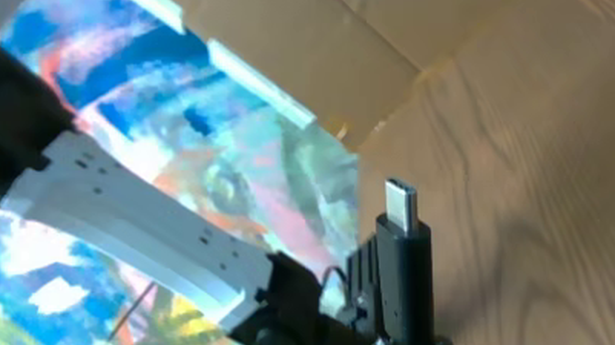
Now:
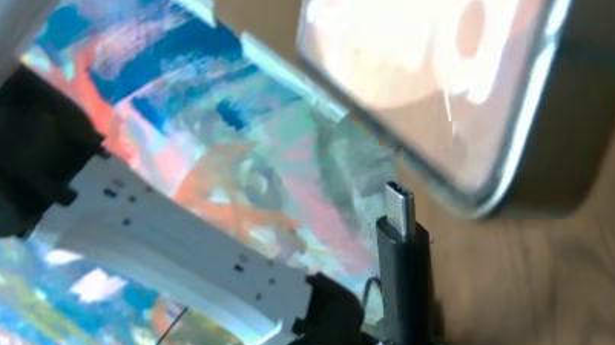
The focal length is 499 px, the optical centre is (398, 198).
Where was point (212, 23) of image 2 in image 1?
[180, 30]
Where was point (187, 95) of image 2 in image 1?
[155, 101]
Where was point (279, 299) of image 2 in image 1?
[242, 271]
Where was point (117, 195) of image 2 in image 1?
[87, 166]
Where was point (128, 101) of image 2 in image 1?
[94, 107]
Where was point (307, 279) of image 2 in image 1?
[268, 256]
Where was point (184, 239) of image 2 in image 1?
[150, 216]
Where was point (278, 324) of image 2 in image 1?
[241, 293]
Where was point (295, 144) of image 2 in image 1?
[261, 150]
